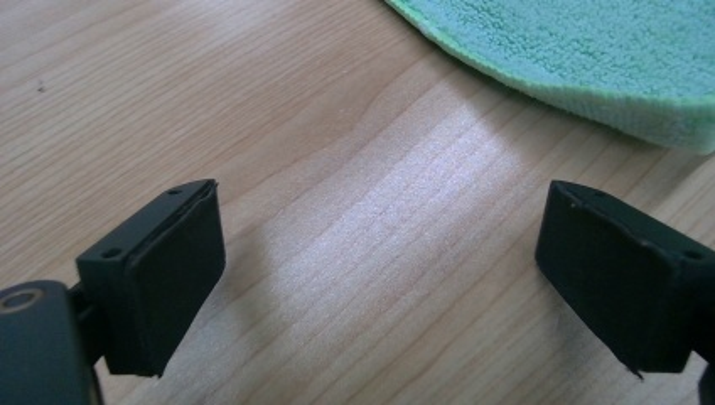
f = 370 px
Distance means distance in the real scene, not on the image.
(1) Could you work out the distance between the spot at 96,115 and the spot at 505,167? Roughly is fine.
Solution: About 0.14 m.
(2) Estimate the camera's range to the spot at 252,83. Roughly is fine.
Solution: About 0.13 m.
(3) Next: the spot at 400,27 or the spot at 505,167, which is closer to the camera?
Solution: The spot at 505,167.
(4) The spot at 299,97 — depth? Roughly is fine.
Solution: About 0.13 m.
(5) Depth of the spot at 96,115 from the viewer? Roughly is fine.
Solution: About 0.13 m.
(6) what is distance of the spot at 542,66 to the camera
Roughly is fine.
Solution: About 0.13 m.
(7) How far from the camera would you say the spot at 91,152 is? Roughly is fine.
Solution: About 0.12 m.
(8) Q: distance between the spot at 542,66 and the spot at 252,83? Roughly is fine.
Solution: About 0.10 m.
